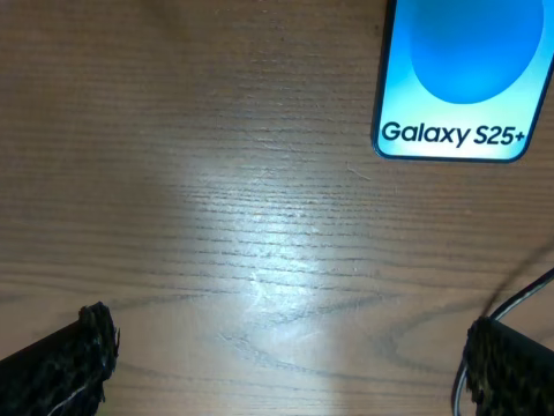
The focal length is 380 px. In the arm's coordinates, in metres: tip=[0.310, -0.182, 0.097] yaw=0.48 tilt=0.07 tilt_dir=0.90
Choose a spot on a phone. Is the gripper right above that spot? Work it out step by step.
Phone: pixel (466, 74)
Spot straight below the gripper: (275, 187)
Gap right in the picture: about 0.082 m
Gap up in the picture: about 0.056 m
Picture right, in the arm's axes = (cos(yaw), sin(yaw)) = (cos(0.48), sin(0.48)) = (0.887, 0.462)
Picture up, in the arm's axes = (-sin(yaw), cos(yaw)) = (-0.462, 0.887)
Move = gap right * picture right + gap up * picture up = 0.082 * (0.887, 0.462) + 0.056 * (-0.462, 0.887) = (0.047, 0.088) m
New position = tip + move = (0.310, -0.182) + (0.047, 0.088) = (0.357, -0.094) m
Length of the move = sqrt(0.047^2 + 0.088^2) = 0.100 m
Lined up (within 0.02 m)? 0.100 >= 0.02, so no
